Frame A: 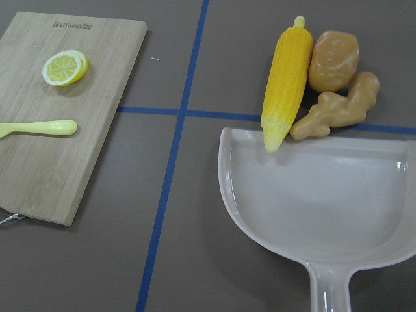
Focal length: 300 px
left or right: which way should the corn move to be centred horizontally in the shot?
left
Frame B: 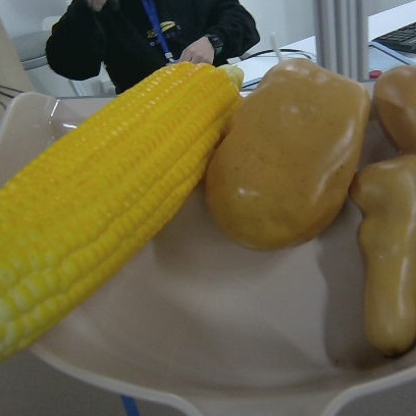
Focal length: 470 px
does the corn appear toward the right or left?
left
